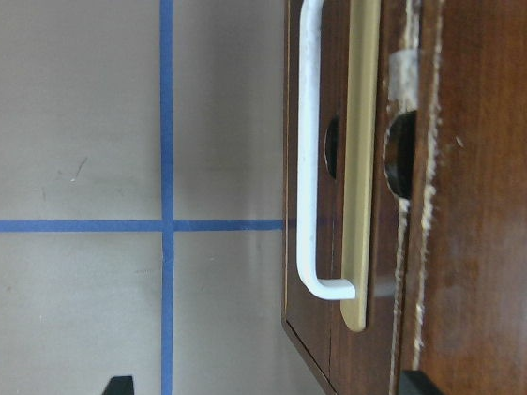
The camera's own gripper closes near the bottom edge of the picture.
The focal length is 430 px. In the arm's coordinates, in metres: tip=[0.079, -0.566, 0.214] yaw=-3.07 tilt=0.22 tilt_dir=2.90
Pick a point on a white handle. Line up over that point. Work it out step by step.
White handle: at (306, 159)
Spot straight below the gripper: (189, 245)
Gap right in the picture ≈ 0.046 m
Gap up in the picture ≈ 0.078 m
Picture right, in the arm's axes = (cos(yaw), sin(yaw)) = (cos(-3.07), sin(-3.07)) = (-0.997, -0.072)
Picture up, in the arm's axes = (-sin(yaw), cos(yaw)) = (0.072, -0.997)
Move = gap right × picture right + gap up × picture up = 0.046 × (-0.997, -0.072) + 0.078 × (0.072, -0.997) = (-0.040, -0.081) m
Goal = tip + move = (0.079, -0.566) + (-0.040, -0.081) = (0.039, -0.647) m
Distance to move = √((-0.040)² + (-0.081)²) = 0.090 m
Lined up before moving (within 0.02 m)? 0.090 ≥ 0.02, so no
